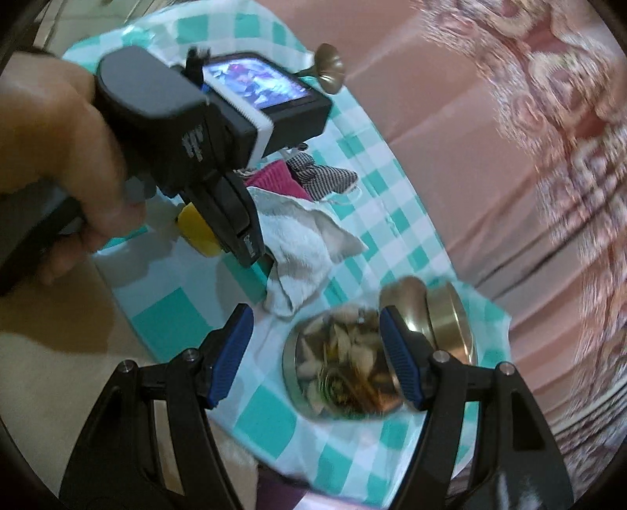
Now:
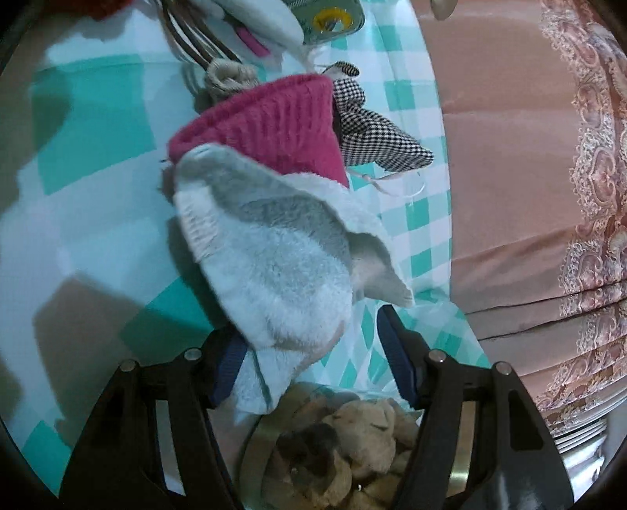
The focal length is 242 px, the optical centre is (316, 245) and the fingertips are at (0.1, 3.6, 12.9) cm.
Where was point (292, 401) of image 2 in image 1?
[308, 315]
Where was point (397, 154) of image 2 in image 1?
[339, 181]
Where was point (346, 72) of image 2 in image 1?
[301, 149]
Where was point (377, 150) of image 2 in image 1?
[326, 184]
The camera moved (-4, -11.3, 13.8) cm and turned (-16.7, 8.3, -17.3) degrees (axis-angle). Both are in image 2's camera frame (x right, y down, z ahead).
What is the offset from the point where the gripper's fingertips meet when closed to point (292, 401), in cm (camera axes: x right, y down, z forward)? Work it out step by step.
In image 1: (308, 315)
Lens distortion: too large to triangulate
Depth ≈ 14.1 cm
Right of the camera ≈ -1.7 cm
Down from the camera ≈ 10.8 cm
From the fingertips = (right, down, depth) - fingertips = (-1.7, 10.8, 14.1) - (0.1, 3.6, 12.9) = (-1.8, 7.2, 1.2) cm
Between the fingers? no
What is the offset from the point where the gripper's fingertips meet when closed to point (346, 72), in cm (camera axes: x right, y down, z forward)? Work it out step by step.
In image 1: (301, 149)
Lens distortion: too large to triangulate
Depth ≈ 18.4 cm
Right of the camera ≈ 2.8 cm
Down from the camera ≈ -16.2 cm
From the fingertips = (right, down, depth) - fingertips = (2.8, -16.2, 18.4) - (0.1, 3.6, 12.9) = (2.7, -19.8, 5.5) cm
Between the fingers? no
